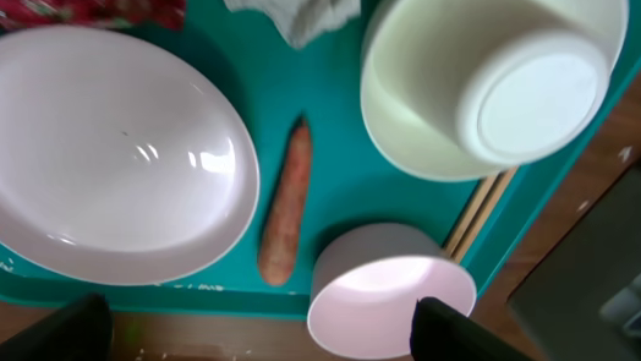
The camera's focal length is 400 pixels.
Of the carrot and the white round plate located at (97, 156), the larger object in real life is the white round plate.
Looking at the image, the carrot is positioned relative to the teal serving tray located at (279, 82) in this vertical direction: down.
The horizontal direction the white round plate located at (97, 156) must move in the image to reach the white bowl located at (415, 272) is right.
the on-screen vertical direction for getting the white bowl located at (415, 272) to the teal serving tray located at (279, 82) is up
Vertical direction in the photo, the white round plate located at (97, 156) to the carrot: down.
Left/right direction to push the carrot to the white bowl located at (415, 272): right.
If the robot picked up the teal serving tray located at (279, 82), it would carry it to the white bowl located at (415, 272) by moving it to the right in the frame.
